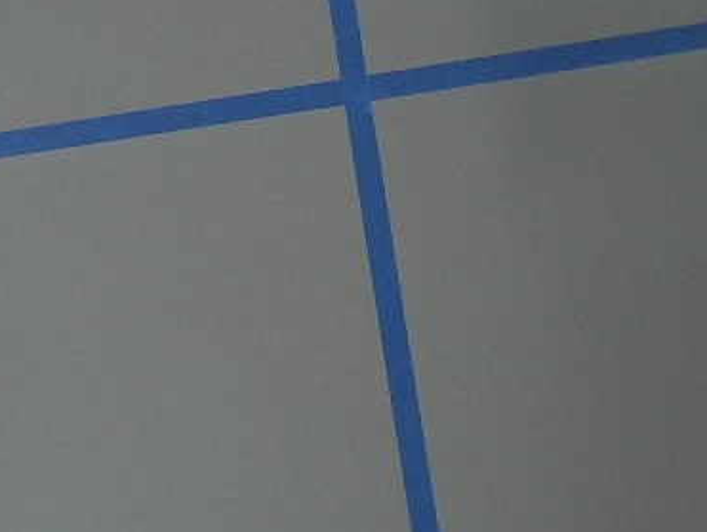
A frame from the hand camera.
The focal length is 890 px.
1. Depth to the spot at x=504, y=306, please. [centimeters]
33.8 centimeters.
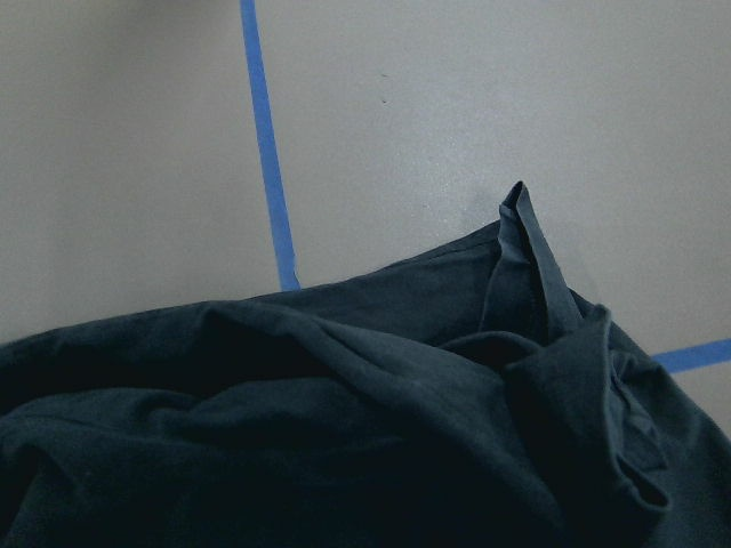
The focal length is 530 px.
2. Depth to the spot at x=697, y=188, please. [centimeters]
28.4 centimeters.
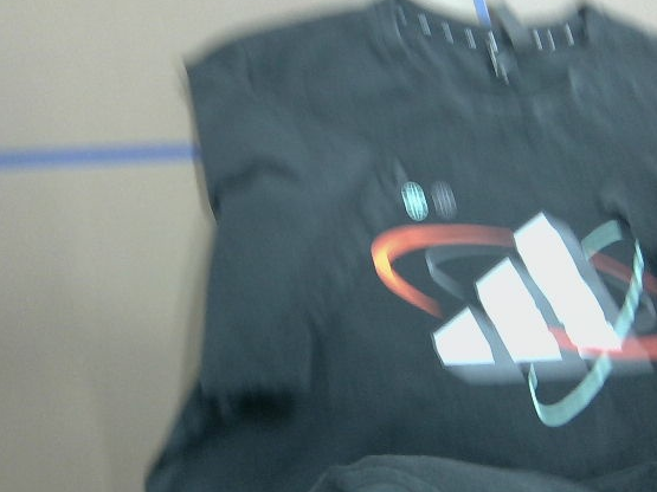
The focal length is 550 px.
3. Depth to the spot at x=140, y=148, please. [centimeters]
38.7 centimeters.
